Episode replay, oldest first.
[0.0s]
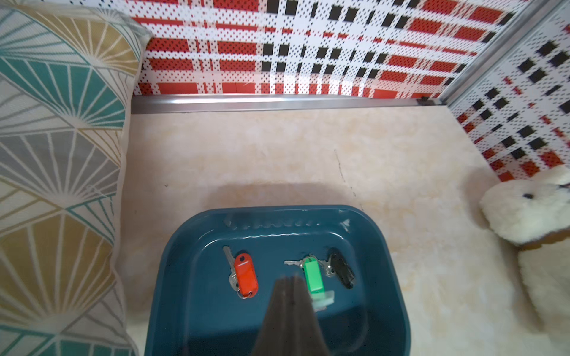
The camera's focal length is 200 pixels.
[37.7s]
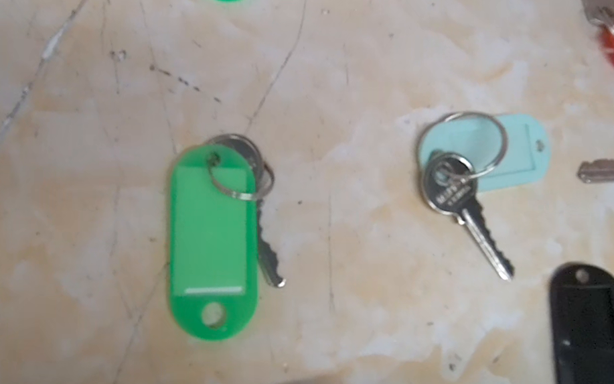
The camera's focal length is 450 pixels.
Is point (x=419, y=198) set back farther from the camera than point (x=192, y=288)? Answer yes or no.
Yes
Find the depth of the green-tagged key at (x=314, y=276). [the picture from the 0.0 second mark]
About 26.6 cm.
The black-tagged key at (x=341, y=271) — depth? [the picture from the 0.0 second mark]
The camera is 27.7 cm from the black-tagged key at (x=341, y=271).
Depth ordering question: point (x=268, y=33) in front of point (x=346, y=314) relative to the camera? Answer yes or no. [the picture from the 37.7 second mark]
No
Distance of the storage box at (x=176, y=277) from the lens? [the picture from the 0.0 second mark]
It's about 20.9 cm away.
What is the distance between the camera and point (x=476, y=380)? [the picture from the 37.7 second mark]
Approximately 12.3 cm.
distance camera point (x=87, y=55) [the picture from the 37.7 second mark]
Roughly 13.1 cm from the viewpoint.
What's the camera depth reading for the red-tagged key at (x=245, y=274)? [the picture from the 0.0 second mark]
Looks like 24.9 cm.
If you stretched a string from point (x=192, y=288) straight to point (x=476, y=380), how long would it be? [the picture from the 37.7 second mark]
Approximately 8.4 cm.
